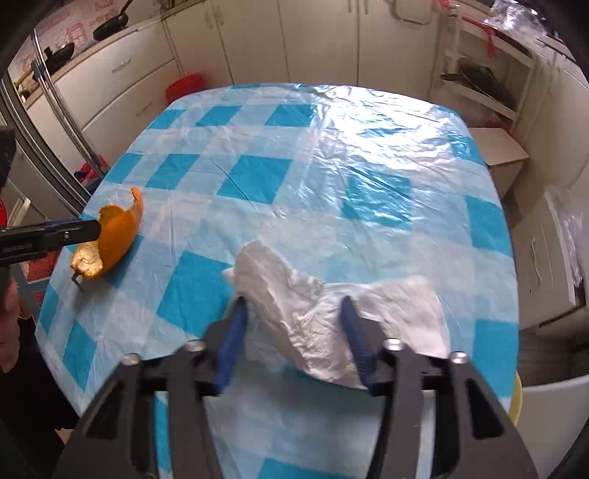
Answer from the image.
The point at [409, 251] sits 14.4 cm from the camera.
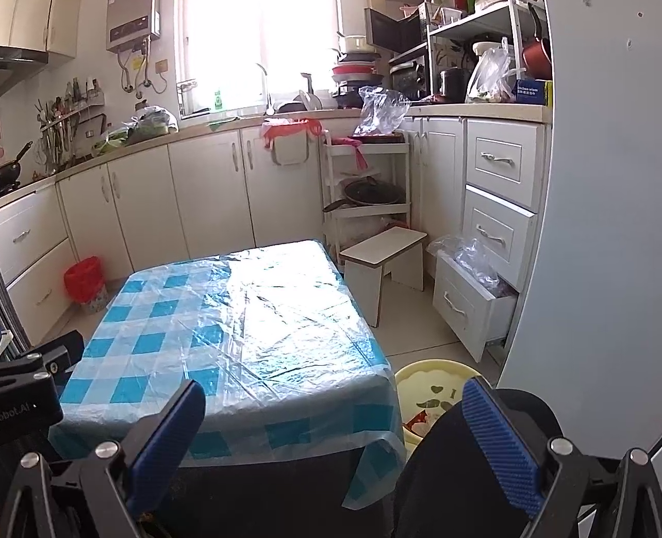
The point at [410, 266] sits 135.3 cm from the camera.
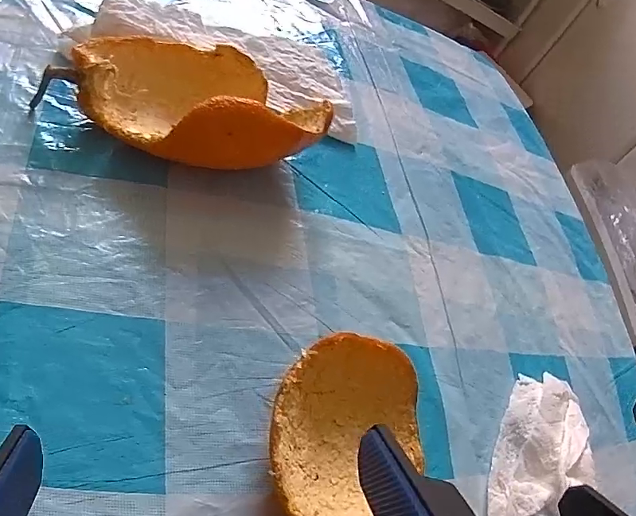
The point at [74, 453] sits 11.5 cm from the camera.
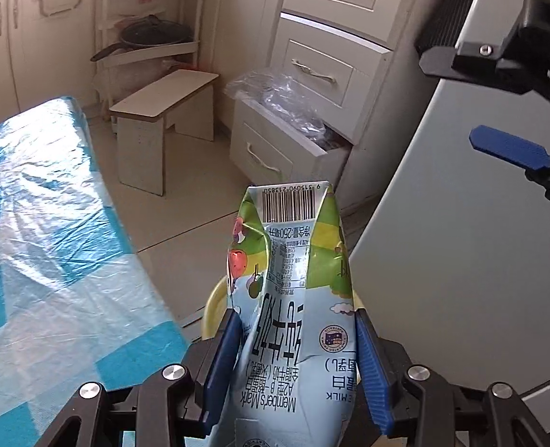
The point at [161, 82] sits 79.3 cm from the camera.
